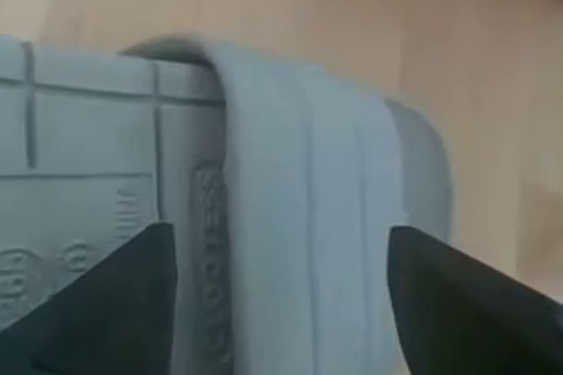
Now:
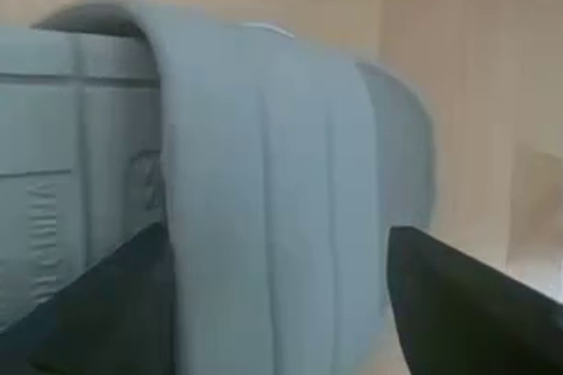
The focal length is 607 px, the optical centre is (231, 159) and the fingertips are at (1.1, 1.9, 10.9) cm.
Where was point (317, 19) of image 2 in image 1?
[346, 58]
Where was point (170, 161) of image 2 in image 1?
[232, 173]
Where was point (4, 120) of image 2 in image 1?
[99, 130]
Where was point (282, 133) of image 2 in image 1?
[323, 155]
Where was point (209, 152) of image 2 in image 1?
[264, 167]
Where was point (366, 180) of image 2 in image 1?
[398, 199]
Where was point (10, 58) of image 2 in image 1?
[105, 79]
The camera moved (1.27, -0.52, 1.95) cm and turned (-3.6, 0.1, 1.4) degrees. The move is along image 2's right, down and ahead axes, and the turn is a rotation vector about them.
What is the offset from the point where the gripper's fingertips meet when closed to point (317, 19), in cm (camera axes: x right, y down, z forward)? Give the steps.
Match in image 1: (346, 58)
Lens distortion: small
Without the rotation = (346, 58) rotated by (3.6, -0.1, -1.4) degrees = (343, 16)
Disparity in x = 343 − 317 = 26 px
Pixels from centre = 343 − 231 = 112 px
Depth = (focal length × move right − pixels from centre × move ahead) ÷ disparity = (607 × 1.27 − 112 × 1.95) ÷ 26 = (770.89 − 218.4) ÷ 26 = 552.49 ÷ 26 = 21.2 cm
Right of the camera = (x − centre x) × depth ÷ focal length = (317 − 231) × 21.2 ÷ 607 = 3.0 cm
Down from the camera = (y − centre y) × depth ÷ focal length = (19 − 159) × 21.2 ÷ 607 = -4.9 cm
Offset = (right, down, depth) − fingertips = (3.0, -4.9, 21.2) − (1.1, 1.9, 10.9) = (1.9, -6.8, 10.3) cm
Between the fingers? no
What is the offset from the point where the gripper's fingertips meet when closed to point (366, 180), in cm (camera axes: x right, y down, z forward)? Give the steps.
Match in image 1: (398, 199)
Lens distortion: small
Without the rotation = (398, 199) rotated by (3.6, -0.1, -1.4) degrees = (397, 157)
Disparity in x = 397 − 366 = 31 px
Pixels from centre = 397 − 231 = 166 px
Depth = (focal length × move right − pixels from centre × move ahead) ÷ disparity = (607 × 1.27 − 166 × 1.95) ÷ 31 = (770.89 − 323.7) ÷ 31 = 447.19 ÷ 31 = 14.4 cm
Right of the camera = (x − centre x) × depth ÷ focal length = (366 − 231) × 14.4 ÷ 607 = 3.2 cm
Down from the camera = (y − centre y) × depth ÷ focal length = (180 − 159) × 14.4 ÷ 607 = 0.5 cm
Offset = (right, down, depth) − fingertips = (3.2, 0.5, 14.4) − (1.1, 1.9, 10.9) = (2.1, -1.4, 3.5) cm
Between the fingers? no
